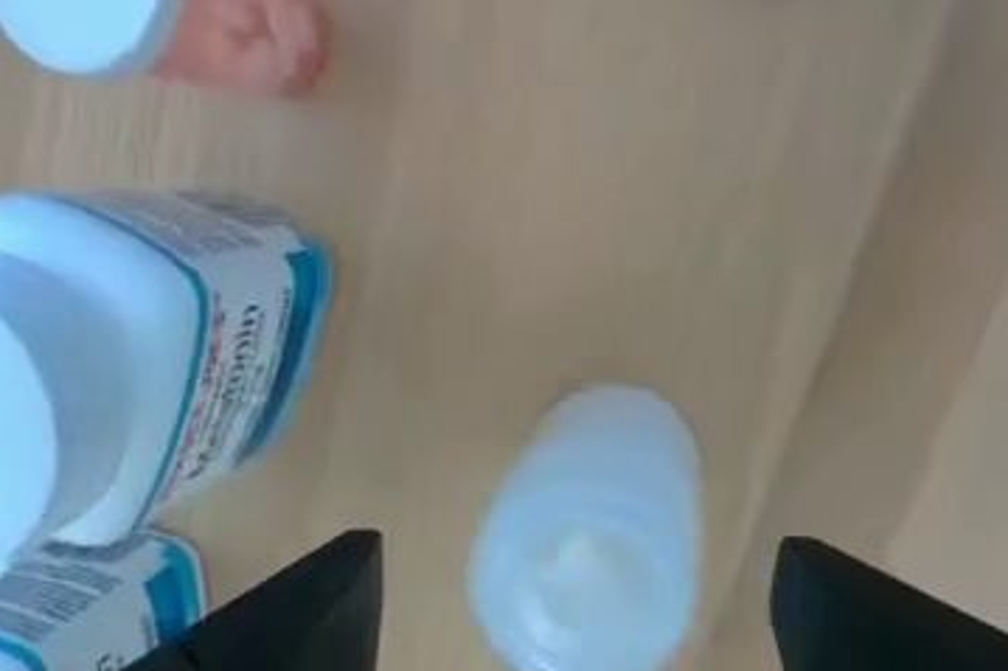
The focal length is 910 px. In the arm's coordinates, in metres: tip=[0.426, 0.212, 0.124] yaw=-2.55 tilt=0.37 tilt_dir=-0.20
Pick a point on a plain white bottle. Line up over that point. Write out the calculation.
Plain white bottle: at (582, 540)
Spot straight below the gripper: (615, 535)
Error right in the image ≈ -0.005 m
Error up in the image ≈ -0.002 m
Image right, in the arm's axes = (cos(yaw), sin(yaw)) = (cos(-2.55), sin(-2.55)) = (-0.830, -0.558)
Image up, in the arm's axes = (-sin(yaw), cos(yaw)) = (0.558, -0.830)
Move = error right × image right + error up × image up = -0.005 × (-0.830, -0.558) + (-0.002) × (0.558, -0.830) = (0.003, 0.004) m
New position = tip + move = (0.426, 0.212) + (0.003, 0.004) = (0.429, 0.216) m
Distance to move = √(0.003² + 0.004²) = 0.005 m
Lined up to begin with (within 0.02 m)? 0.005 < 0.02, so yes
